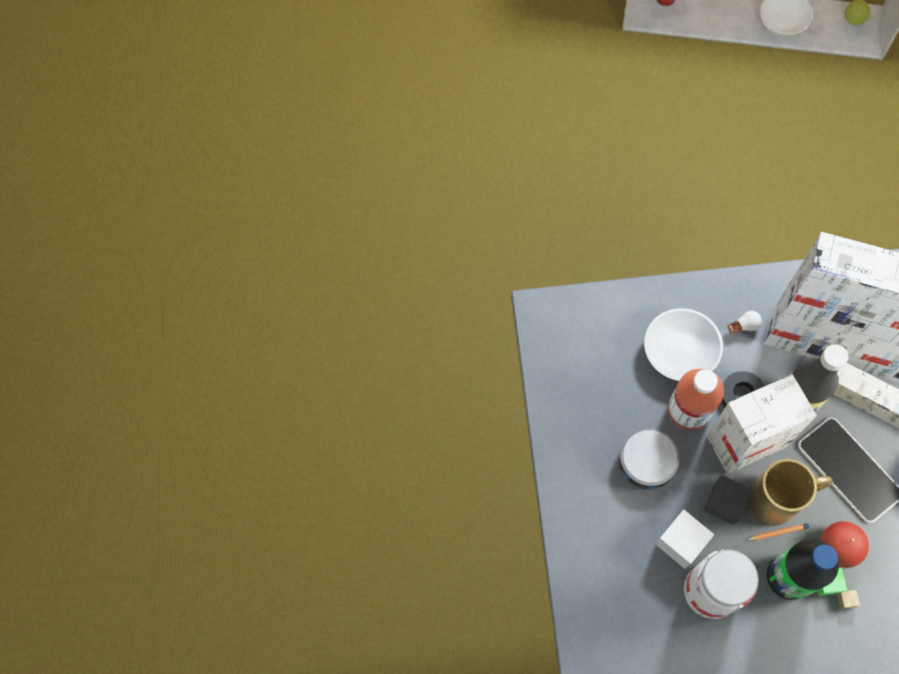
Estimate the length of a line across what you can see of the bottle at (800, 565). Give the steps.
Physical size ≈ 6.3 cm
Endpoints: (791, 546), (814, 592)
Size in the image = √((814 − 791)² + (592 − 546)²) = 51 px
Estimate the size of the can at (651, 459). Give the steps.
Physical size ≈ 8.5 cm
Endpoints: (622, 445), (676, 472)
Size in the image = √((676 − 622)² + (472 − 445)²) = 60 px
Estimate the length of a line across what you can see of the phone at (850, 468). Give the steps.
Physical size ≈ 7.1 cm
Endpoints: (832, 485), (867, 454)
Size in the image = √((867 − 832)² + (485 − 454)²) = 47 px
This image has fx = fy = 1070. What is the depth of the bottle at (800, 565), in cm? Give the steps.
Distance = focal length × physical size / size in the image = 1070 × 6.3 / 51 = 132.2 cm
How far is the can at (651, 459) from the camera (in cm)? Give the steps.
Distance = focal length × physical size / size in the image = 1070 × 8.5 / 60 = 151.6 cm
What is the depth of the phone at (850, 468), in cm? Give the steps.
Distance = focal length × physical size / size in the image = 1070 × 7.1 / 47 = 161.6 cm
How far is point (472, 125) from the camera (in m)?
2.72
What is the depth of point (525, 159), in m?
2.68
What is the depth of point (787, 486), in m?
1.56
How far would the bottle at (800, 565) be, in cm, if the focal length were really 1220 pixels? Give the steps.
Distance = focal length × physical size / size in the image = 1220 × 6.3 / 51 = 150.7 cm
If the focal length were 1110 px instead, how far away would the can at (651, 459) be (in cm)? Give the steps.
Distance = focal length × physical size / size in the image = 1110 × 8.5 / 60 = 157.2 cm
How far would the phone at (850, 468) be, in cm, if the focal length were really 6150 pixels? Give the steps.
Distance = focal length × physical size / size in the image = 6150 × 7.1 / 47 = 929.0 cm
